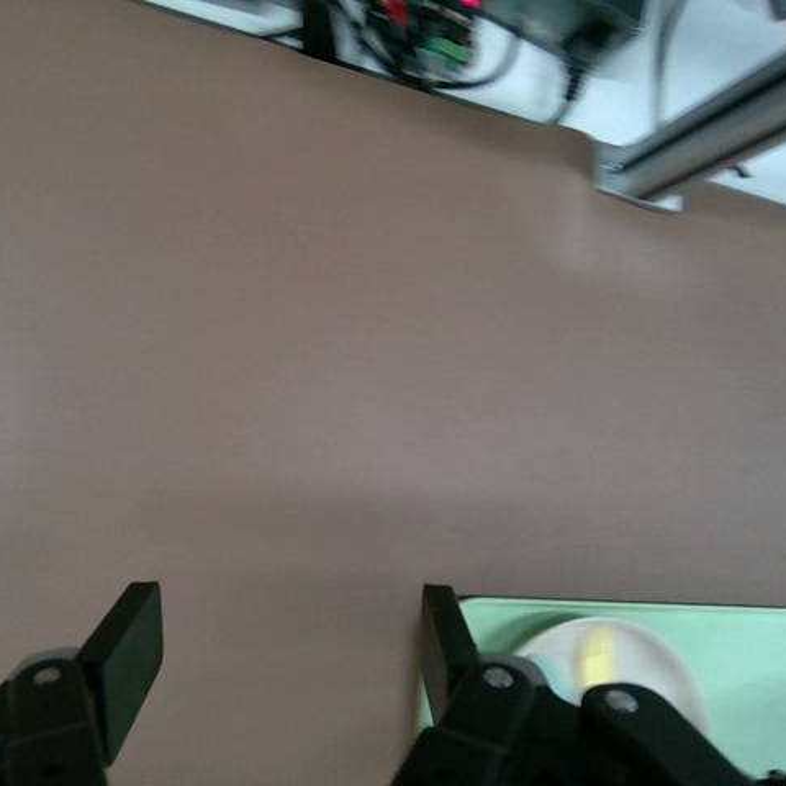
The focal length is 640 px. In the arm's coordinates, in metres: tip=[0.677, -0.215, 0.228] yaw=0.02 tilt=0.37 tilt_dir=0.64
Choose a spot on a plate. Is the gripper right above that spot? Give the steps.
Plate: pixel (637, 662)
Going straight down, the gripper lands at: (199, 553)
Offset right in the image ~ 0.294 m
Offset up in the image ~ -0.088 m
Image right, in the arm's axes = (cos(yaw), sin(yaw)) = (cos(0.02), sin(0.02)) = (1.000, 0.020)
Image up, in the arm's axes = (-sin(yaw), cos(yaw)) = (-0.020, 1.000)
Move = offset right * image right + offset up * image up = 0.294 * (1.000, 0.020) + (-0.088) * (-0.020, 1.000) = (0.296, -0.082) m
Target = tip + move = (0.677, -0.215) + (0.296, -0.082) = (0.973, -0.297) m
Length of the move = sqrt(0.296**2 + (-0.082)**2) = 0.307 m
Lined up (within 0.02 m)? 0.307 >= 0.02, so no
